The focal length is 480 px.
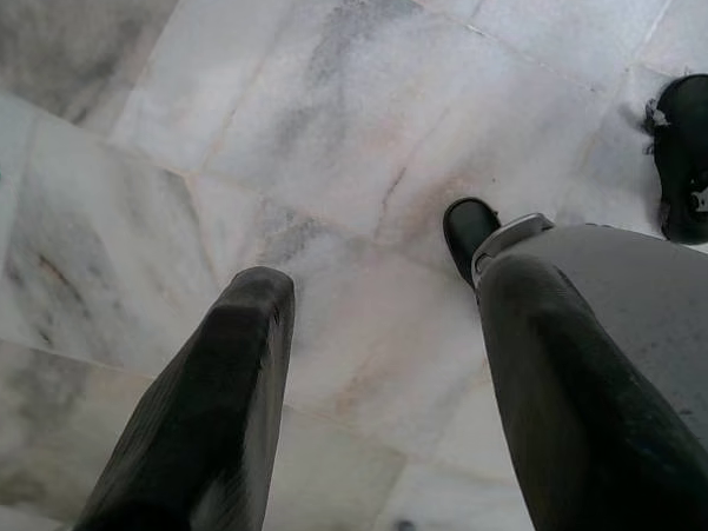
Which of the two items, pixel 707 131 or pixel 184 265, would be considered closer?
pixel 707 131

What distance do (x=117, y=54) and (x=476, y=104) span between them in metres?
0.44

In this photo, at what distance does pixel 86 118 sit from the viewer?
60.5 cm

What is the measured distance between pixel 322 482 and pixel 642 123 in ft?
2.10

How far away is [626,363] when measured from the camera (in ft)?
0.21

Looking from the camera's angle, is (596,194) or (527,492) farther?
(596,194)

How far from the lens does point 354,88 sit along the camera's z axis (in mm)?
573

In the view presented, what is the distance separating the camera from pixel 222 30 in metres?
0.57

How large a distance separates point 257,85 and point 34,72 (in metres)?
0.28

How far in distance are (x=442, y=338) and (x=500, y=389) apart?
1.821ft

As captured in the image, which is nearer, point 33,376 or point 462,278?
point 462,278

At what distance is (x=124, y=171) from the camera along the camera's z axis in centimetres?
62.1

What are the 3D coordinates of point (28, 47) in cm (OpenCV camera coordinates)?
(-40.1, -26.9, 58.6)

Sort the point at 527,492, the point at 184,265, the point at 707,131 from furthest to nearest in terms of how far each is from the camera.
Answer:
the point at 184,265 > the point at 707,131 > the point at 527,492

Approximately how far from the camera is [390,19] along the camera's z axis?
0.55 meters

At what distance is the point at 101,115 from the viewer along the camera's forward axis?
0.60m

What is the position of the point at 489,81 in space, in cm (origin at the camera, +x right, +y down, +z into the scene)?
(15.9, -21.5, 55.9)

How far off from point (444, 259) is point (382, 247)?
0.08m

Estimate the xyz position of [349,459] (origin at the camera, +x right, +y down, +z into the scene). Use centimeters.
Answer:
(-0.7, 28.1, 69.8)

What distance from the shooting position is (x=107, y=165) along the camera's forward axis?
62.1 centimetres

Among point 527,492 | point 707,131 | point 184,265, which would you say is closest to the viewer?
point 527,492

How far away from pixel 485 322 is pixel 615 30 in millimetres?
578

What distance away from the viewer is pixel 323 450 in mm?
698
